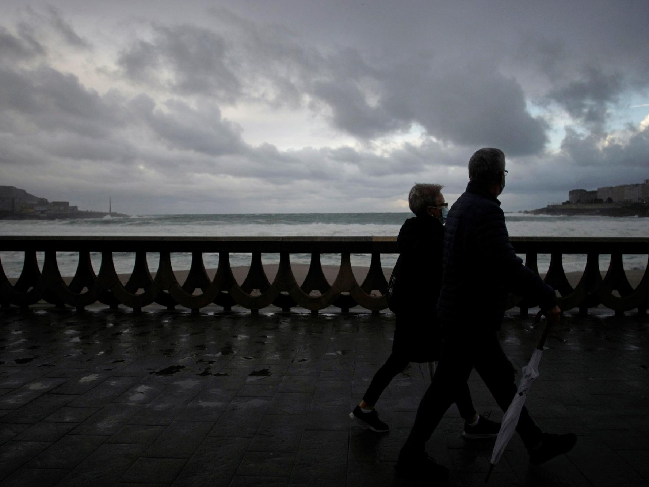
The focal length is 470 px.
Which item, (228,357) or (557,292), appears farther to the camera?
(557,292)

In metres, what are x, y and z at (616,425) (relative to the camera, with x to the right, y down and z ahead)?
(1.95, 1.22, 3.11)

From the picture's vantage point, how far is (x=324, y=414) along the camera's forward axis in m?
3.35

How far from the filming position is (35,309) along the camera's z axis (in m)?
7.26

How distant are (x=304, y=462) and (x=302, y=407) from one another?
78 cm

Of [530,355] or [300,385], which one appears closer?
[300,385]

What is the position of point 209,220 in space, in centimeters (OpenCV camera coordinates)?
(-1281, -255, 5268)

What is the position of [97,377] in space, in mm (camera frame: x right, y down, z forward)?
(-1982, 1173, 4149)

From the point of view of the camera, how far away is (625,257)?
1786 centimetres

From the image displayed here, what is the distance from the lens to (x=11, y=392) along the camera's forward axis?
12.4 feet

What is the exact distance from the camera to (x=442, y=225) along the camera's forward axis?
115 inches

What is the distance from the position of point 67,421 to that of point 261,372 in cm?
158

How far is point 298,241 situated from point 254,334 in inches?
66.9

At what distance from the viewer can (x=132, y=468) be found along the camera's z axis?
8.67ft

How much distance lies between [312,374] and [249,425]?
1.11m

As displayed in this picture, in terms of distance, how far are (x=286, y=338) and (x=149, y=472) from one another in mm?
2940

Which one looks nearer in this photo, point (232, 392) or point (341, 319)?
point (232, 392)

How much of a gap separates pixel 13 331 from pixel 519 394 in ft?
19.5

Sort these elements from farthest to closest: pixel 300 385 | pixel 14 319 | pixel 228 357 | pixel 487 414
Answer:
pixel 14 319 > pixel 228 357 > pixel 300 385 > pixel 487 414

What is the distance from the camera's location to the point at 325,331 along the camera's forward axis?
5836 millimetres

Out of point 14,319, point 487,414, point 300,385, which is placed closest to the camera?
point 487,414

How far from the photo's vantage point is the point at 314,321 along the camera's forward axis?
6.37 metres

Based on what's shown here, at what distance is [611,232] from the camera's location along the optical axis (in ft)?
96.7
